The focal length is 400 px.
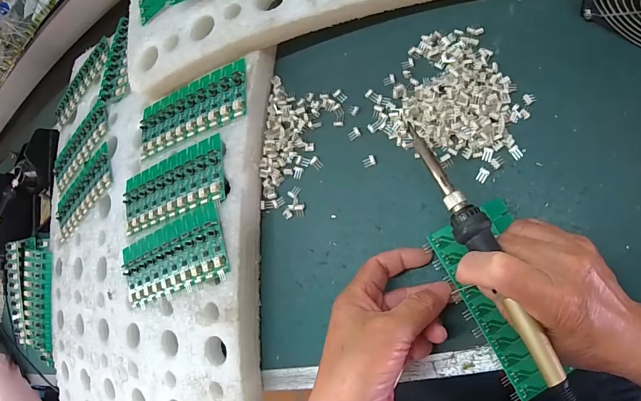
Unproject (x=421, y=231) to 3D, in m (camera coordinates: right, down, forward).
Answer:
(0.077, 0.023, 0.299)

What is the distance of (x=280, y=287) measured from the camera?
339 millimetres

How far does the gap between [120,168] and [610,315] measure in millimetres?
472

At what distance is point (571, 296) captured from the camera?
0.17 metres

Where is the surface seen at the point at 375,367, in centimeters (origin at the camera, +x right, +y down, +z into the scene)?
(2.9, 9.4, 20.9)

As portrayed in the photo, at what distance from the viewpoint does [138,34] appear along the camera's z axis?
1.233 ft

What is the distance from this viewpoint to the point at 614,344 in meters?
0.17

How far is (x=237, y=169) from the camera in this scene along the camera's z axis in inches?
13.42

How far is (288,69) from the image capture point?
1.240 feet

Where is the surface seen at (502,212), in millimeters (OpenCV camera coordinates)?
(133, 6, 272)

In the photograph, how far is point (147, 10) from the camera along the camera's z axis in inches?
14.45

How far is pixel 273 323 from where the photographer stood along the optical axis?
1.109ft

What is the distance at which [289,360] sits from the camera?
0.33 m
